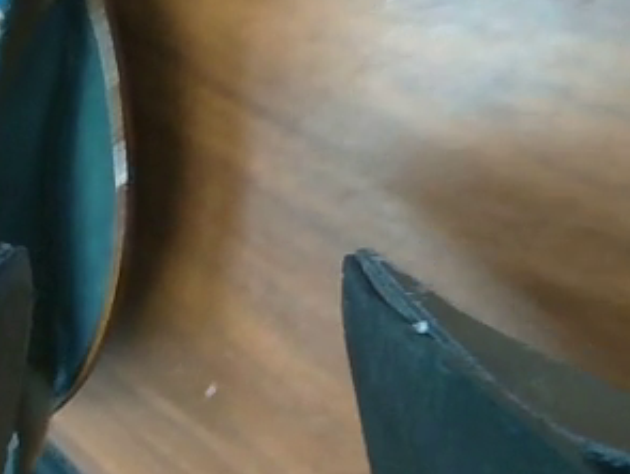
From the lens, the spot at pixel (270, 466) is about 22.6 cm away.
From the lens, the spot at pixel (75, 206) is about 20.3 cm away.
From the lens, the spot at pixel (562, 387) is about 9.2 cm away.
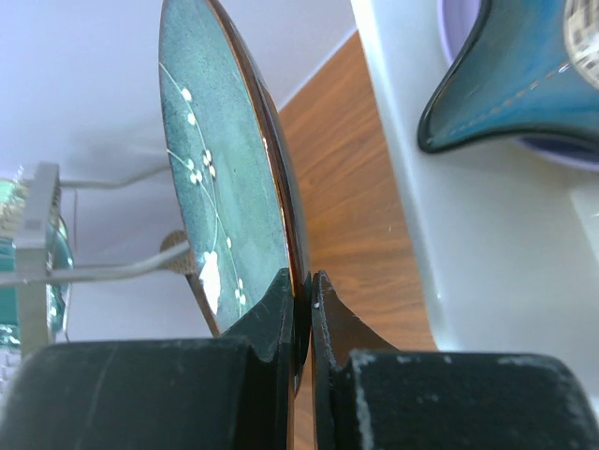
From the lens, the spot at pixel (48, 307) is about 45.5 cm away.
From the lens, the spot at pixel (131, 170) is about 87.8 cm away.
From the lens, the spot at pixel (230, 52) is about 11.2 cm away.
